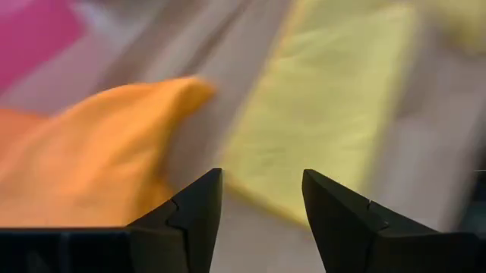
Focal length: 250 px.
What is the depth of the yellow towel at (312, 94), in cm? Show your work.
Actual size: about 15.4 cm
Endpoints: (264, 73), (383, 126)
Size in pixels = sqrt((383 - 264)^2 + (126 - 73)^2) = 130 px
Distance from the camera = focal length * actual size / size in pixels = 250 * 15.4 / 130 = 29.6 cm
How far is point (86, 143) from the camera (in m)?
0.24
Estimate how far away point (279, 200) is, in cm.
26.5
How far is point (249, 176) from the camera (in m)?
0.27
